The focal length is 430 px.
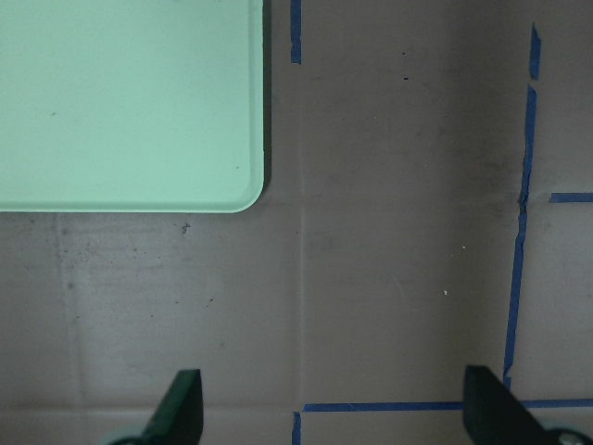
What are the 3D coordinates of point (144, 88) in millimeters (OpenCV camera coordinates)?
(-150, -132, 420)

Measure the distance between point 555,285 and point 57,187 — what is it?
53.6cm

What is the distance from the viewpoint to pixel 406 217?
1.482 ft

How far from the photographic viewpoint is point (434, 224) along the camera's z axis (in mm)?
454

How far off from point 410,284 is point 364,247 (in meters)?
0.065

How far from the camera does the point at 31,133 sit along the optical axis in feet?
1.392

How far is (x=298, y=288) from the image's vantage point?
1.522 ft

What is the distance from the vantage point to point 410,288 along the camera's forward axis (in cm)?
46.7

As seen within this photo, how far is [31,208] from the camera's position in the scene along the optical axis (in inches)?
17.27

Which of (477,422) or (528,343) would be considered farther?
(528,343)

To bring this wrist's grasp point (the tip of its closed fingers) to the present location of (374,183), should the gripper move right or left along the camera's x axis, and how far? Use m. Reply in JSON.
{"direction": "right", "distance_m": 0.067}

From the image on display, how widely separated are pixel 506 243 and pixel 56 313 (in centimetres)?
48.8

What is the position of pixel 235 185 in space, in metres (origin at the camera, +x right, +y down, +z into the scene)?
(-0.063, -0.039, 0.441)

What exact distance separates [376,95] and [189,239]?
0.792 ft

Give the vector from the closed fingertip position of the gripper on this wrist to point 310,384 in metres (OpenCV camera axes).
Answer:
(0.003, 0.123, 0.325)

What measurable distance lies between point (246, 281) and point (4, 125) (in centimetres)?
28.5

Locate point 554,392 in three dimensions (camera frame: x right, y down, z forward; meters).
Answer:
(0.297, 0.195, 0.494)

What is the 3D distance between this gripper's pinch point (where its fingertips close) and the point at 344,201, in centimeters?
30.0

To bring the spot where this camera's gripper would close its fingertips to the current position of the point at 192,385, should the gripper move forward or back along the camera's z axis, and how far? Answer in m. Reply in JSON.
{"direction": "back", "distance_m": 0.026}

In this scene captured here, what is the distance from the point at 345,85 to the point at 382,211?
133 millimetres

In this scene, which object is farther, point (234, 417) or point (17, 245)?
point (234, 417)

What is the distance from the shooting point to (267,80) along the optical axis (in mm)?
422

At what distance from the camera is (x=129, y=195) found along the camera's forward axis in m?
0.440

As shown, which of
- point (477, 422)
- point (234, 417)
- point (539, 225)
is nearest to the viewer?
point (477, 422)

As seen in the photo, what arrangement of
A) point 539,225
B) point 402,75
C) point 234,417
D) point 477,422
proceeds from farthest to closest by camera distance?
point 234,417, point 539,225, point 402,75, point 477,422

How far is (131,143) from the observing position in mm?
430

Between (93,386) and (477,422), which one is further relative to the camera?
(93,386)
